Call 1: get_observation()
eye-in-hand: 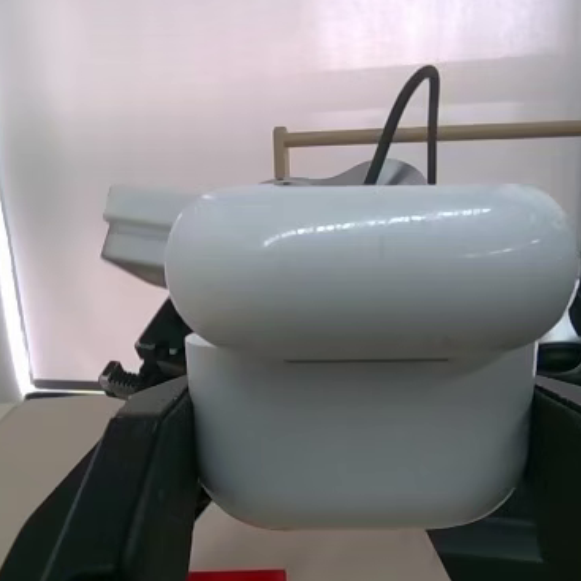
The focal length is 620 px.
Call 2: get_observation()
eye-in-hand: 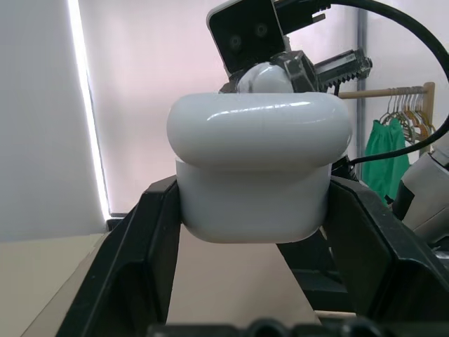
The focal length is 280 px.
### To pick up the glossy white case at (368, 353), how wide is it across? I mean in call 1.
Around 4.8 cm across.

